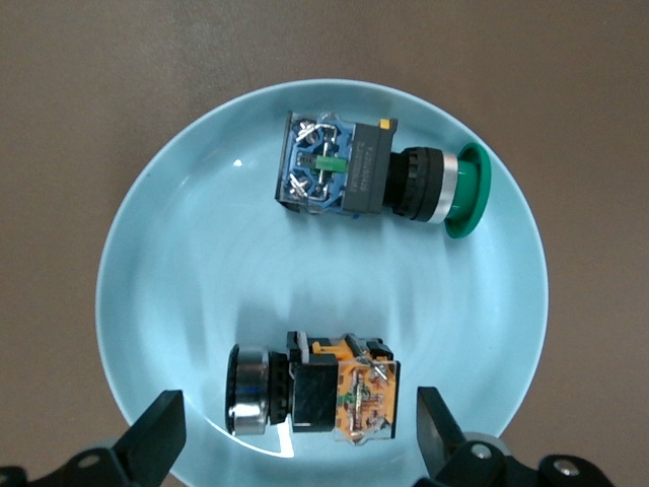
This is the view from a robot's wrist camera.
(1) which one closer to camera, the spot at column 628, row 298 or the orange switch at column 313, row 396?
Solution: orange switch at column 313, row 396
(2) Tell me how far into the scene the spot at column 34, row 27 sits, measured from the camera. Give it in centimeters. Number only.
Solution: 15.6
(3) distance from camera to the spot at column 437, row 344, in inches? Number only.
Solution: 7.2
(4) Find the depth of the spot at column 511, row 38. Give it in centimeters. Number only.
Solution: 17.5
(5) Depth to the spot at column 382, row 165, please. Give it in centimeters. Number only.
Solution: 14.6
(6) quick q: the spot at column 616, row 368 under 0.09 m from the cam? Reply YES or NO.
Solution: NO
